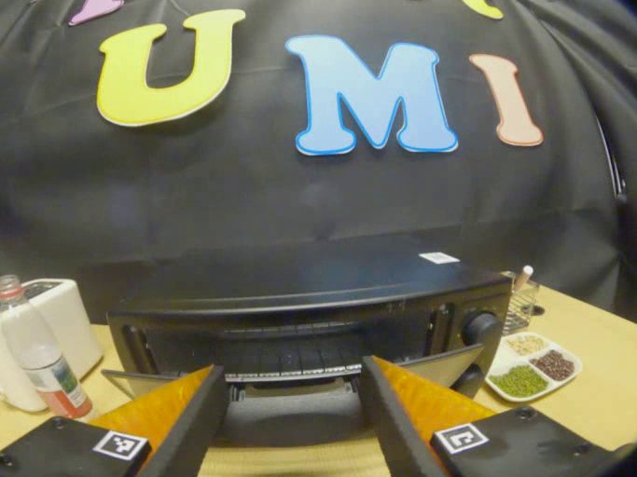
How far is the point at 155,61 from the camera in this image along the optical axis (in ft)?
1.54

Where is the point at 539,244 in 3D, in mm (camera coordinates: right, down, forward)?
(629, 21, 676)

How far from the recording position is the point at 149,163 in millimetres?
499

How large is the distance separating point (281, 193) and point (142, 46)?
51.9cm

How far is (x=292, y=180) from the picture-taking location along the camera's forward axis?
55.3 cm

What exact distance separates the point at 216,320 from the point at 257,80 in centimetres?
53.8

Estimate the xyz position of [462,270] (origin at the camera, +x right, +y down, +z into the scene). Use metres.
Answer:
(0.139, 0.035, 0.263)

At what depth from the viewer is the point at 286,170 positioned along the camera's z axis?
549mm

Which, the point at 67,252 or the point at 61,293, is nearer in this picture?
the point at 61,293

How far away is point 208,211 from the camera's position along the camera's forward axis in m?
0.54

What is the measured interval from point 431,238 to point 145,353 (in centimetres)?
56.8

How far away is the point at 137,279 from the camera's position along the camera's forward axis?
530 millimetres

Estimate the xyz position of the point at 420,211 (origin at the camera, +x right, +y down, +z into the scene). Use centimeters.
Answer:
(21.3, -6.2, 59.6)

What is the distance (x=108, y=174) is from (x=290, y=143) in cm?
37.9

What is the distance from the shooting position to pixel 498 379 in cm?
29.9

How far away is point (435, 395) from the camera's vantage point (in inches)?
4.16

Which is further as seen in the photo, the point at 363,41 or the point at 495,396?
the point at 363,41

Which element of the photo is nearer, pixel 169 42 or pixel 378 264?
pixel 378 264

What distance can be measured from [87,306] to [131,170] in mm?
372

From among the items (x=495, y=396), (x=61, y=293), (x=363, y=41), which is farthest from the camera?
(x=363, y=41)

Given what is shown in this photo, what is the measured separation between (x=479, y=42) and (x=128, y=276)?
116.1 centimetres

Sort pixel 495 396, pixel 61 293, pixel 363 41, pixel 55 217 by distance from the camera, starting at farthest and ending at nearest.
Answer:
1. pixel 363 41
2. pixel 55 217
3. pixel 61 293
4. pixel 495 396

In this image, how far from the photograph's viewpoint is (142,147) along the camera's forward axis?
0.49 m
